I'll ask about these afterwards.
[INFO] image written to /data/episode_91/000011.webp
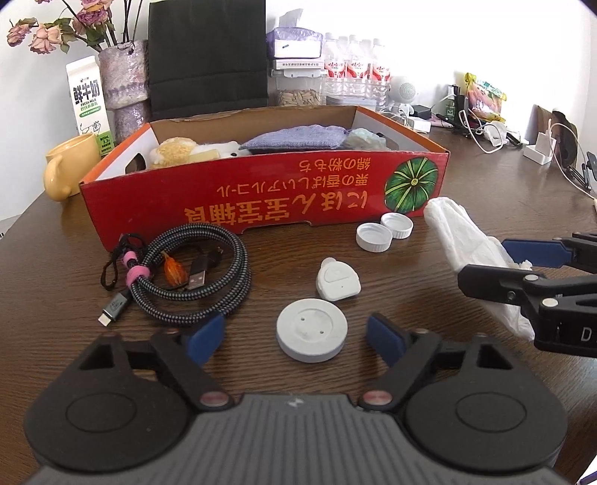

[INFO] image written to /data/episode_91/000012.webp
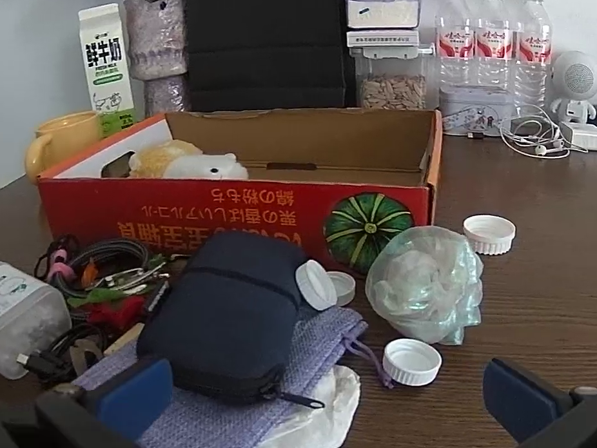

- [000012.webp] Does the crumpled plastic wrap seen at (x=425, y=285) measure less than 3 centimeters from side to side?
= No.
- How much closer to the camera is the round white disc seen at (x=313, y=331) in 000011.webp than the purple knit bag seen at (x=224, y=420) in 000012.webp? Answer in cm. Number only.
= 4.6
